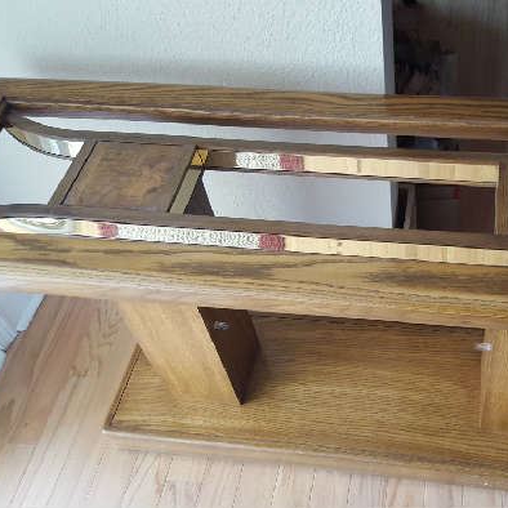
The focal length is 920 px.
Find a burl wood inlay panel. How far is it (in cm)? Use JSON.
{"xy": [130, 175], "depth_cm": 135.2}
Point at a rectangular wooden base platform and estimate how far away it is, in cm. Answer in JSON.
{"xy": [379, 413], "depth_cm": 163.8}
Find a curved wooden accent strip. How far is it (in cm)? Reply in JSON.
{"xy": [344, 244], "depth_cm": 122.4}
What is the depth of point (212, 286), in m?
1.165
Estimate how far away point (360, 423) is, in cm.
163.2
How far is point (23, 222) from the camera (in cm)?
130.5
